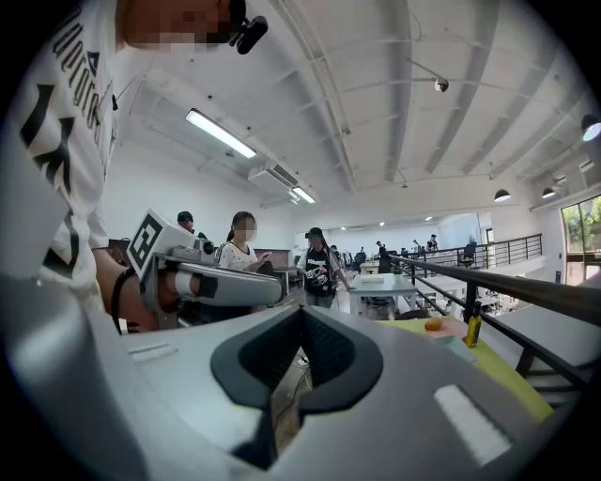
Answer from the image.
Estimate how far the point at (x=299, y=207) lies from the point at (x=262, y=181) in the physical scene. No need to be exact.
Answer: 250 centimeters
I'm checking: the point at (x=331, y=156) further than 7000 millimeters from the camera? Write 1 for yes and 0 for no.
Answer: 0
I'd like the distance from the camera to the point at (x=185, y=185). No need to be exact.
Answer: 243 centimeters
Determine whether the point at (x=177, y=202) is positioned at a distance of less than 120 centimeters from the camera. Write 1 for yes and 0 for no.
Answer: 0
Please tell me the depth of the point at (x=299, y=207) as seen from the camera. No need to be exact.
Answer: 533 centimeters
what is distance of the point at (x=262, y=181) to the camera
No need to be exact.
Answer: 294 centimeters
